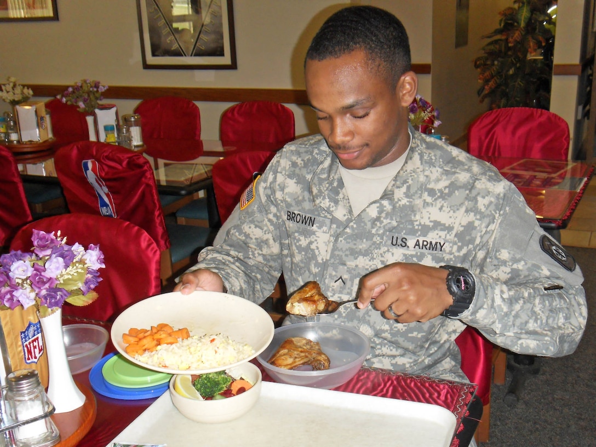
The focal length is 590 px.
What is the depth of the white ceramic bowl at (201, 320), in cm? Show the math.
Edges: (110, 333), (274, 333)
Physical size: about 34.0 cm
Size in the image = 274 - 110 = 164 px
Distance = focal length * physical size / size in the image = 590 * 34.0 / 164 = 122.3 cm
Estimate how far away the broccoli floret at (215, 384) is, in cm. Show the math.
Edges: (199, 393), (230, 375)
Physical size: about 6.4 cm
Size in the image = sqrt((230 - 199)^2 + (393 - 375)^2) = 36 px
Distance = focal length * physical size / size in the image = 590 * 6.4 / 36 = 104.9 cm
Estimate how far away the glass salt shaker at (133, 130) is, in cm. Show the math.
Edges: (130, 113), (134, 148)
Physical size: about 21.1 cm
Size in the image = sqrt((134 - 130)^2 + (148 - 113)^2) = 35 px
Distance = focal length * physical size / size in the image = 590 * 21.1 / 35 = 355.7 cm
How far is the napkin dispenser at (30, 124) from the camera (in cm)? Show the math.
Edges: (29, 101), (35, 142)
Physical size: about 25.6 cm
Size in the image = sqrt((35 - 29)^2 + (142 - 101)^2) = 41 px
Distance = focal length * physical size / size in the image = 590 * 25.6 / 41 = 368.4 cm
